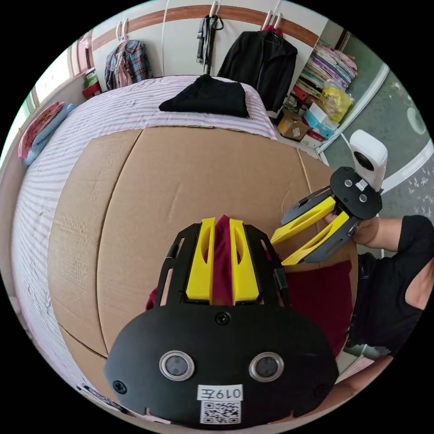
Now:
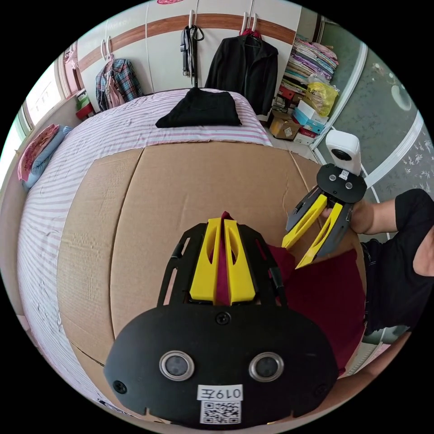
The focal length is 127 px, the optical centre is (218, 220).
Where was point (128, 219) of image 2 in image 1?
[118, 204]
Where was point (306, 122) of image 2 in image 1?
[315, 125]
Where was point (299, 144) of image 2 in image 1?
[306, 146]
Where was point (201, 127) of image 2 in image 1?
[206, 115]
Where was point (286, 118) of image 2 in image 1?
[296, 118]
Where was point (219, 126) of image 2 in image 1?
[225, 115]
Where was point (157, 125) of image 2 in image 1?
[160, 107]
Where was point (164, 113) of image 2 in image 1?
[169, 96]
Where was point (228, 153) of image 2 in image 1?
[230, 143]
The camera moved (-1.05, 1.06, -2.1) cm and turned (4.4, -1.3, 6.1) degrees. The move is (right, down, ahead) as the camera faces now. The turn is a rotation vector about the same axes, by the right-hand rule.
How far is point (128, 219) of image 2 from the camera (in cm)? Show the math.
In image 1: (118, 204)
Lens distortion: too large to triangulate
Depth by eye ≈ 30.0 cm
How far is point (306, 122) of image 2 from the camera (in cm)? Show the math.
In image 1: (315, 125)
Lens distortion: too large to triangulate
Depth by eye ≈ 129.6 cm
